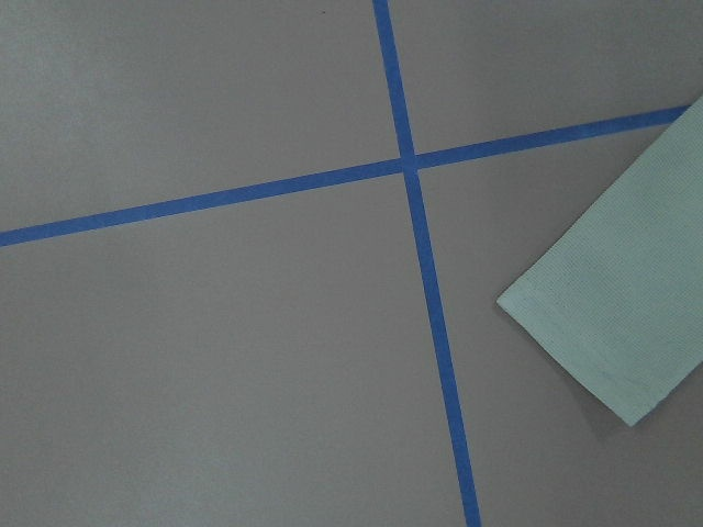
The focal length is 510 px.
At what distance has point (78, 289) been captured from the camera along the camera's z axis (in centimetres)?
35.6

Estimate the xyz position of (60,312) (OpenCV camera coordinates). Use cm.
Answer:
(-20.3, 3.2, 35.6)

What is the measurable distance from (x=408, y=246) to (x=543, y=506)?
196mm

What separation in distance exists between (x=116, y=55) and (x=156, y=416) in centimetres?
25.3

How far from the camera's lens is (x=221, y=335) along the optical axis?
351mm

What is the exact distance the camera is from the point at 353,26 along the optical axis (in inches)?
13.75

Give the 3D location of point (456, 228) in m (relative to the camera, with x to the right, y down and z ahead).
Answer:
(0.070, -0.025, 0.345)

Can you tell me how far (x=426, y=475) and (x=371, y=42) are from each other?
0.30m

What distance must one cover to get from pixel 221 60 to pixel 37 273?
0.20 meters

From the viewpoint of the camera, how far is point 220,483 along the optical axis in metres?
0.35

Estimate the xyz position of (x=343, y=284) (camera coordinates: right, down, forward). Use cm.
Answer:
(-0.6, 1.3, 34.8)

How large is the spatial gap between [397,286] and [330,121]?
0.12 meters

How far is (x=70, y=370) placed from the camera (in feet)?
1.17

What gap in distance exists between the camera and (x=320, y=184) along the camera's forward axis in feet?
1.15

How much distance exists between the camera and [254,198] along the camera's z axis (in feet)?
1.15

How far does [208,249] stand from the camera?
0.35m

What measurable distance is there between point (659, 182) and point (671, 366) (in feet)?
0.40

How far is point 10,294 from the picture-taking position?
35.8 cm
